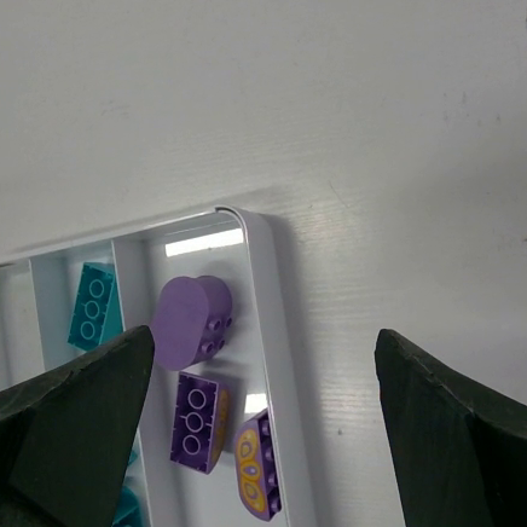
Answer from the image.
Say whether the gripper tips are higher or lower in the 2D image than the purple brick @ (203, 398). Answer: The gripper tips are higher in the 2D image.
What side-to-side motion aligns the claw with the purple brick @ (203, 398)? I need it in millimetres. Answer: With respect to the gripper tips, the lateral displacement of the purple brick @ (203, 398) is 47mm left.
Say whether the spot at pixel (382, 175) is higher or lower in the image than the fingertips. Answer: In the image, the spot at pixel (382, 175) appears higher than the fingertips.
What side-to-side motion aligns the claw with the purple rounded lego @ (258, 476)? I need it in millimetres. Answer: With respect to the gripper tips, the lateral displacement of the purple rounded lego @ (258, 476) is 8mm left.
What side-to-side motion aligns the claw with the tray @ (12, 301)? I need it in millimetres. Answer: With respect to the gripper tips, the lateral displacement of the tray is 226mm left.
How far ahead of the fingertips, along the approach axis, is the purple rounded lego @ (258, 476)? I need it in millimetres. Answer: Only counting the approach direction, the purple rounded lego @ (258, 476) is forward of the fingertip plane by 12mm.
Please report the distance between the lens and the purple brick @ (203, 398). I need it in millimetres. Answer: The camera is separated from the purple brick @ (203, 398) by 326mm.
